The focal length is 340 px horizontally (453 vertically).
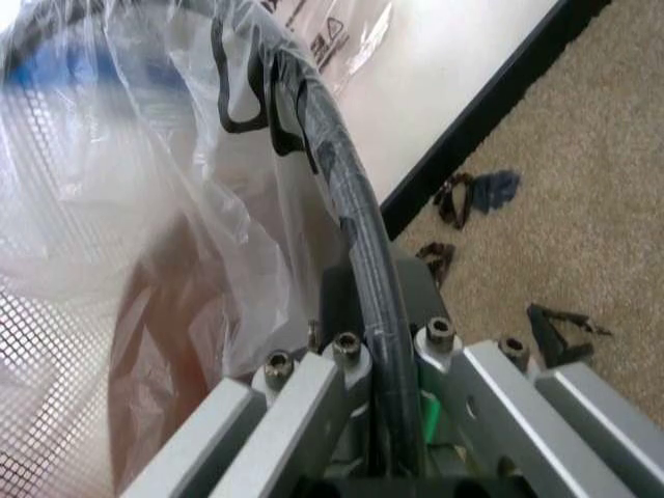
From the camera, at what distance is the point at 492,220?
1.383ft

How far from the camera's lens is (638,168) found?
32.8 cm

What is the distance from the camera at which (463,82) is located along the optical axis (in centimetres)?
43.0

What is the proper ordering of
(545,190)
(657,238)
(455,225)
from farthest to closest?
(455,225), (545,190), (657,238)

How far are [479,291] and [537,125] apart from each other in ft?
0.584

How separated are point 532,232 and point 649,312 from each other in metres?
0.118

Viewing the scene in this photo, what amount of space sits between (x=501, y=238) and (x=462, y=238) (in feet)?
0.166

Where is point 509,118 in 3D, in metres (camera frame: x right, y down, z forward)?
(0.246, -0.135, 0.452)

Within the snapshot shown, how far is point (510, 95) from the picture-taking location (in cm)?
44.4

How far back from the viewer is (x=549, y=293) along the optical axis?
13.64 inches

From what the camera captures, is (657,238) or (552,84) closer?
(657,238)

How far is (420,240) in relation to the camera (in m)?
0.492

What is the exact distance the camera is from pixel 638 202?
317mm

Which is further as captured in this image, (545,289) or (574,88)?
(574,88)

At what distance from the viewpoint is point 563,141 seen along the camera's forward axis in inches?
15.43

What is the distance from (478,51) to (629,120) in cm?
16.7

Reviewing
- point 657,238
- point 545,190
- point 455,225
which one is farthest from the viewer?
point 455,225

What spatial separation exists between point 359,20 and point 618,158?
0.961ft

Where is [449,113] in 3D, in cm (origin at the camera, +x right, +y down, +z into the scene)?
(16.2, -13.8, 44.7)

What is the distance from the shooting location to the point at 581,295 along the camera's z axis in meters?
0.325

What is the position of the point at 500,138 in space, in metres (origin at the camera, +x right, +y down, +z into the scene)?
(0.233, -0.115, 0.452)

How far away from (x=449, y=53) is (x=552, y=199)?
176 millimetres

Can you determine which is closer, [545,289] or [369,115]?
[545,289]
